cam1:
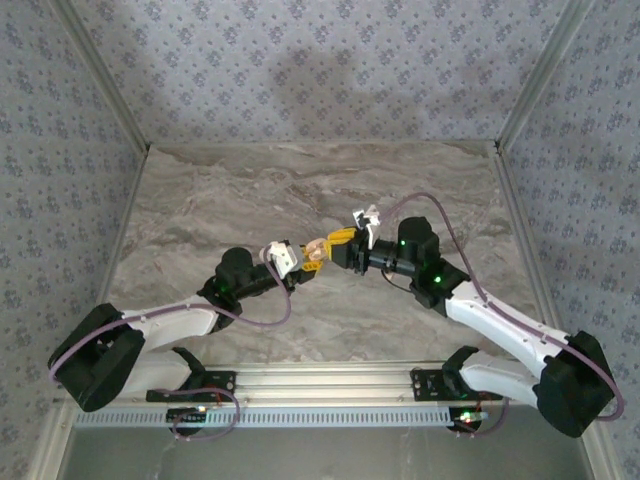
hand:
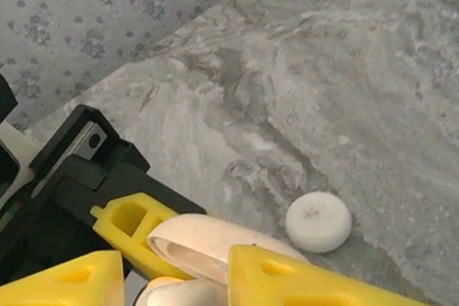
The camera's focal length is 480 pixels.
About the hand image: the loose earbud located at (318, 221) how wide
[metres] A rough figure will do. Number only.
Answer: 0.05
